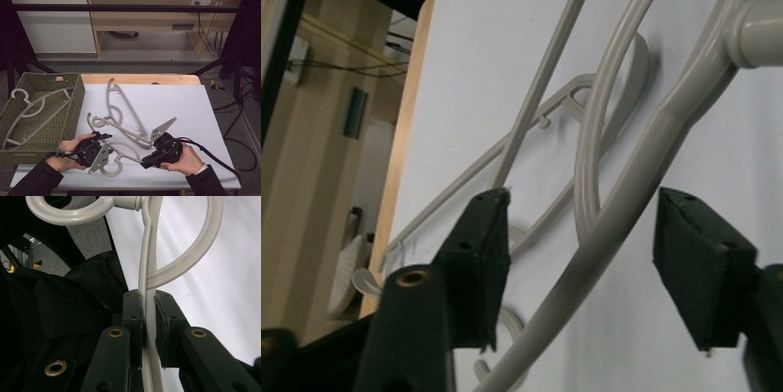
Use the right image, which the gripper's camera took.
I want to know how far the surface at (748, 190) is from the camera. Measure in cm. 18.0 cm
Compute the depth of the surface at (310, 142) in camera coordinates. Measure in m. 1.346 m
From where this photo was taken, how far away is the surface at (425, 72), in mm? 502 mm
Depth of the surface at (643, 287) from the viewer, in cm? 21.0 cm
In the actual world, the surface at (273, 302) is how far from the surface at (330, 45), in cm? 97.0 cm
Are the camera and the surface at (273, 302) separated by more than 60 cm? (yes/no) yes
